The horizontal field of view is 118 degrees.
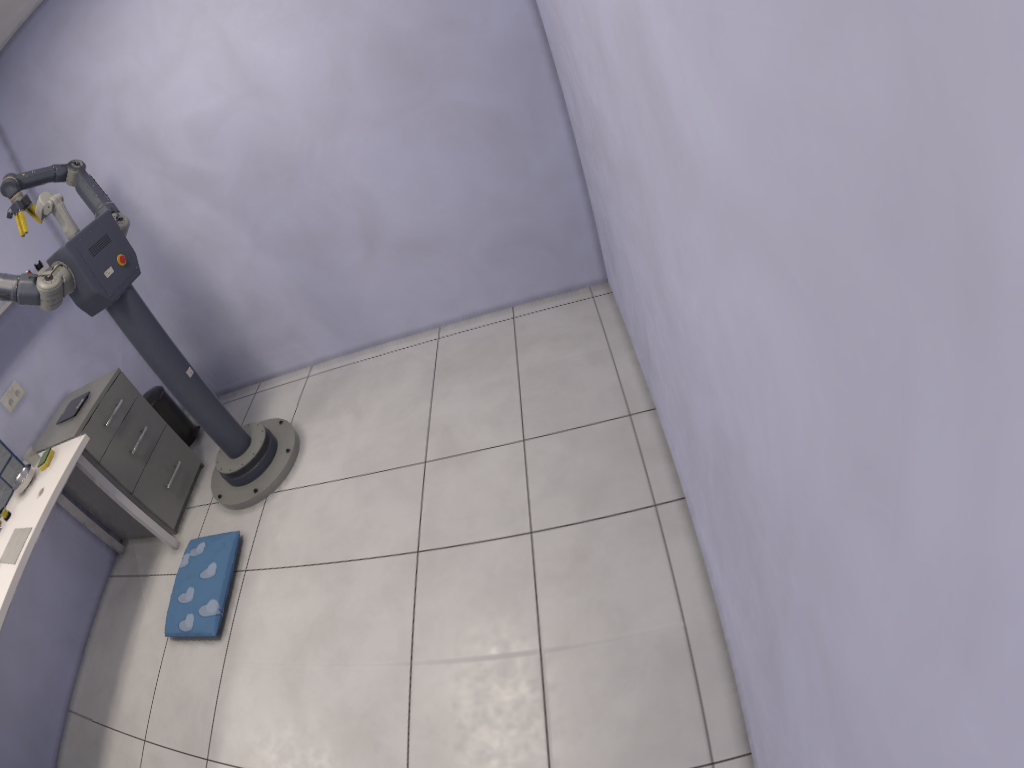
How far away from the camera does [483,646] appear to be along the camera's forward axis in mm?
1297

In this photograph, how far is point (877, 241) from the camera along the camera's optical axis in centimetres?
24.6

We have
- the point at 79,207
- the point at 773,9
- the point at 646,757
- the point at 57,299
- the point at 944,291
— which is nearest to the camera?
the point at 944,291

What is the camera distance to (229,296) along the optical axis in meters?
2.344

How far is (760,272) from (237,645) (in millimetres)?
1960

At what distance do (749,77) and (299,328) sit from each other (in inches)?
101.24

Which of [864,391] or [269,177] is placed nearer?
[864,391]

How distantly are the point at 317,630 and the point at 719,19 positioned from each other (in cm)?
183.1

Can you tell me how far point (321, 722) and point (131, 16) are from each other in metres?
2.889

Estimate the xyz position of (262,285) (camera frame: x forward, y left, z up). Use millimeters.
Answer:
(2321, 1295, 511)

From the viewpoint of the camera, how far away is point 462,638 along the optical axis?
1.331 metres

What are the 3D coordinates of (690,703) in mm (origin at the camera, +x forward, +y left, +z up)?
(1015, -450, -805)

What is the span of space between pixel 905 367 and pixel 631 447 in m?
1.447

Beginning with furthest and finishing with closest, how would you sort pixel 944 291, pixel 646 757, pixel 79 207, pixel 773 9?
pixel 79 207
pixel 646 757
pixel 773 9
pixel 944 291

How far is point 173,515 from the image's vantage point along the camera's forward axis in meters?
1.990

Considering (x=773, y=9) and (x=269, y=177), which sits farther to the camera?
(x=269, y=177)

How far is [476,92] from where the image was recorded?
1.781 metres

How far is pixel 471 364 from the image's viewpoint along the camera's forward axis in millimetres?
2259

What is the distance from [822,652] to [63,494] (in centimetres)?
298.3

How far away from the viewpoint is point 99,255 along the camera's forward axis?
135.2 cm

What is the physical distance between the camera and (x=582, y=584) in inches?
53.51

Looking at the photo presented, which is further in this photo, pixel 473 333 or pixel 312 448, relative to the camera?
pixel 473 333

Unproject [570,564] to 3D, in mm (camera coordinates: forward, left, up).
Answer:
(1419, -176, -542)
